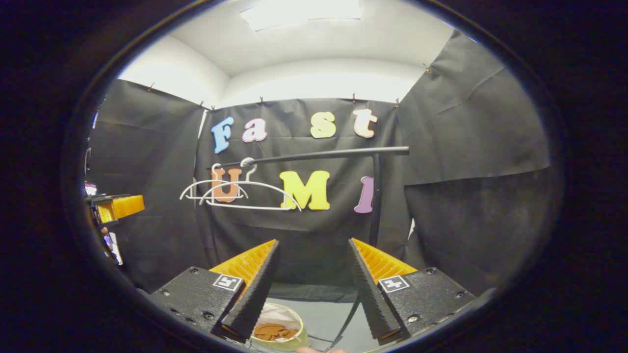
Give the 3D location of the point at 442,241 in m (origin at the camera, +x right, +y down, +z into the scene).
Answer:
(0.661, 0.362, 0.560)

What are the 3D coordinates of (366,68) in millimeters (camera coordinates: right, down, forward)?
(668, -1682, 1509)

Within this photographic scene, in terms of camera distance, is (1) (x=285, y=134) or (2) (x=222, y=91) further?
(2) (x=222, y=91)

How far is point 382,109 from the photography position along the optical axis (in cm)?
116.9

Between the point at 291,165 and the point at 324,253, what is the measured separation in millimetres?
760

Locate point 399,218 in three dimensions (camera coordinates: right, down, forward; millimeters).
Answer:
(602, 311, 992)

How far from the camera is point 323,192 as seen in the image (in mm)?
1063

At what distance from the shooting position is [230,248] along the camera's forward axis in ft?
3.306

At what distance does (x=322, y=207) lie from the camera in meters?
1.050

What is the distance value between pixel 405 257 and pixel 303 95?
1.760m

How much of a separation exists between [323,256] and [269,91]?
206.2 centimetres

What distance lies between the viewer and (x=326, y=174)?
3.554 ft

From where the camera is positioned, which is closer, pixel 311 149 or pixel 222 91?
pixel 311 149

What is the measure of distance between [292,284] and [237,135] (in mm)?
1498

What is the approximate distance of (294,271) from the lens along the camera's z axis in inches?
40.79

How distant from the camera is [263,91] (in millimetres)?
1609

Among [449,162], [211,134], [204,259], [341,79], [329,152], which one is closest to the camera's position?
[329,152]

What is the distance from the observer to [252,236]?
1.031m

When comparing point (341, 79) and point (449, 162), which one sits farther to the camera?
point (341, 79)

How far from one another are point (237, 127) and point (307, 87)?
1.018 m

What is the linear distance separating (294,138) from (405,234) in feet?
3.797

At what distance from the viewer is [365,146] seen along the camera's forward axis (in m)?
1.114

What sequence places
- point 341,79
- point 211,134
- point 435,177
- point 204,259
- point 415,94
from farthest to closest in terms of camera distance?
point 341,79
point 211,134
point 204,259
point 415,94
point 435,177
